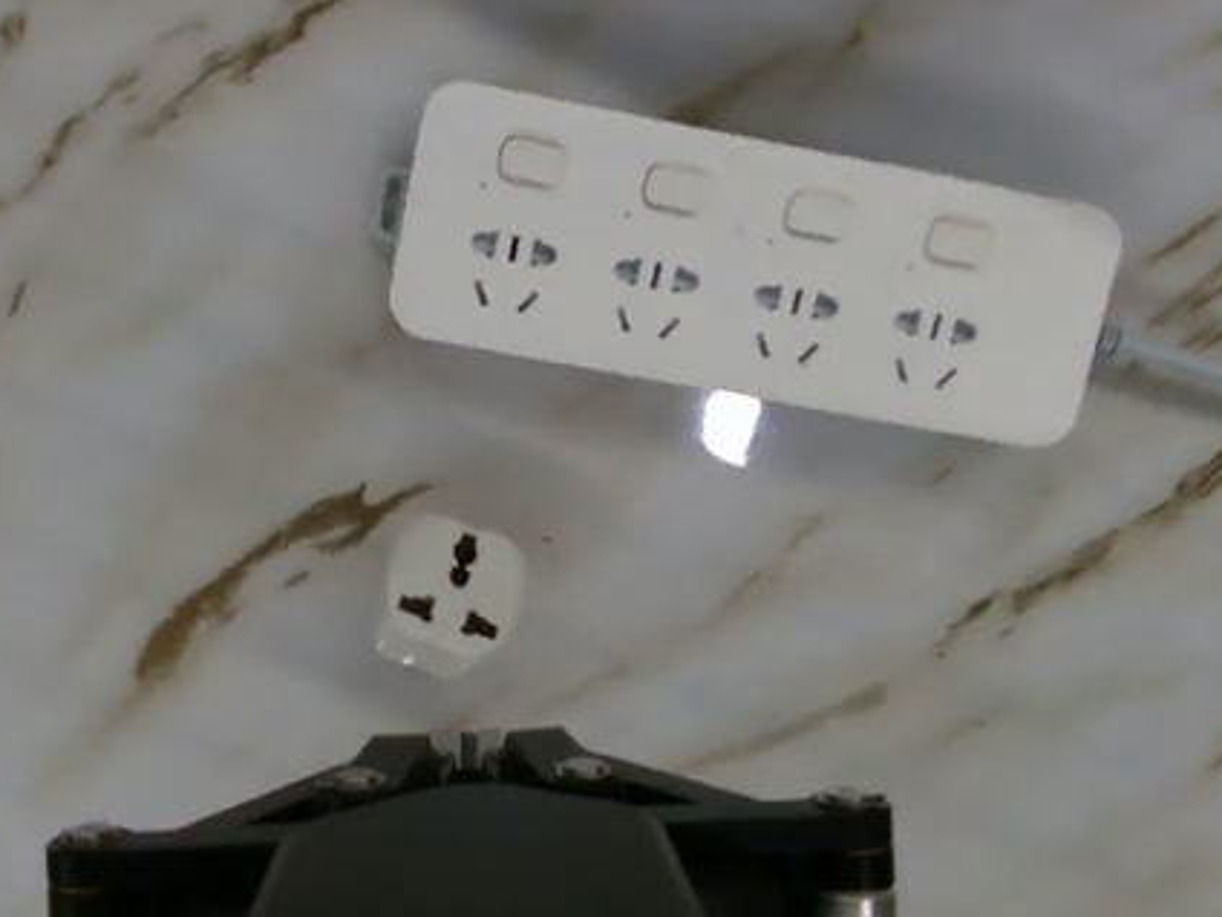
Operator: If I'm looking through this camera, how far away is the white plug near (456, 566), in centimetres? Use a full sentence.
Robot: The z-distance from the camera to the white plug near (456, 566) is 38.1 centimetres.
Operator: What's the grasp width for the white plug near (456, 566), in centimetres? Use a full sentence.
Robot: The real-world width of the white plug near (456, 566) is close to 3.9 centimetres.
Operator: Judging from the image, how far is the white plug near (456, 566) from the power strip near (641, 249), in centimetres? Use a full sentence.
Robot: The Euclidean distance from the white plug near (456, 566) to the power strip near (641, 249) measures 10.6 centimetres.
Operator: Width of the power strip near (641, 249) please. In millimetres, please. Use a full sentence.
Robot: The width across the power strip near (641, 249) works out to 70 millimetres.
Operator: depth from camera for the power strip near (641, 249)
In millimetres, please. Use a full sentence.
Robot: The distance from the camera to the power strip near (641, 249) is 371 millimetres.
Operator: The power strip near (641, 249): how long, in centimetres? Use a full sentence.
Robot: A ruler laid along the power strip near (641, 249) would read about 20.6 centimetres.
